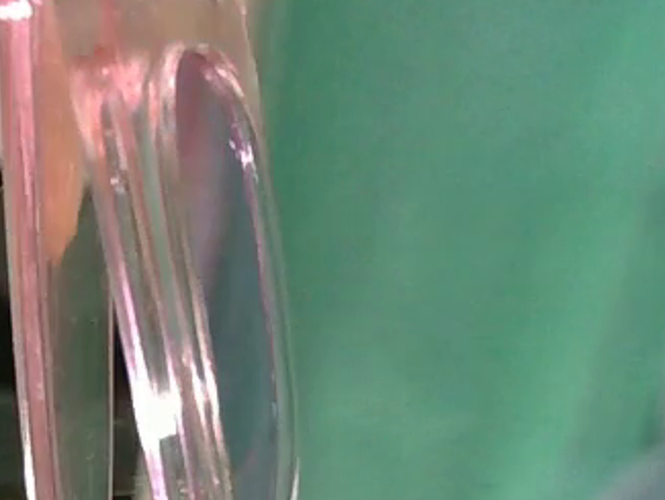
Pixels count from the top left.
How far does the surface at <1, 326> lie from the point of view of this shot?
0.155 m
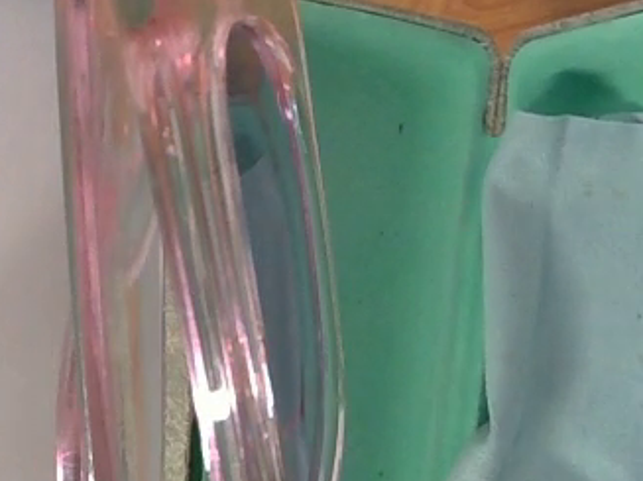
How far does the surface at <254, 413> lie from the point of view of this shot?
0.082 m
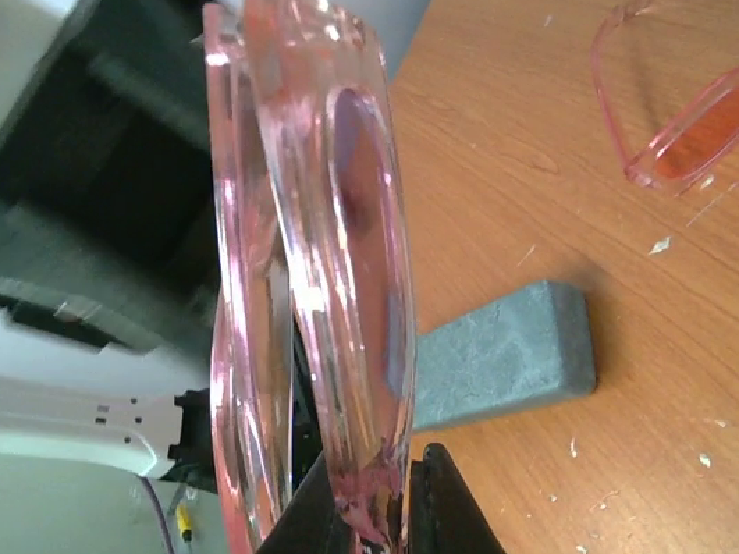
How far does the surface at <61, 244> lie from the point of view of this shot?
0.109 m
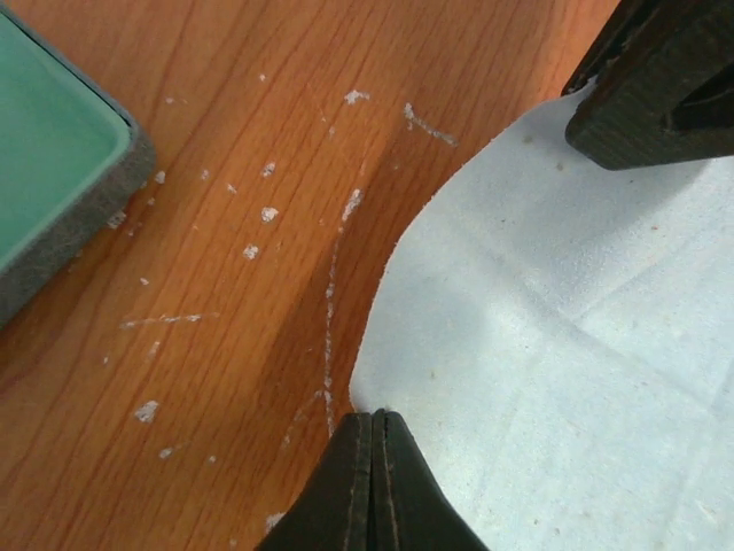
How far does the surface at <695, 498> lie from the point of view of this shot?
0.126 m
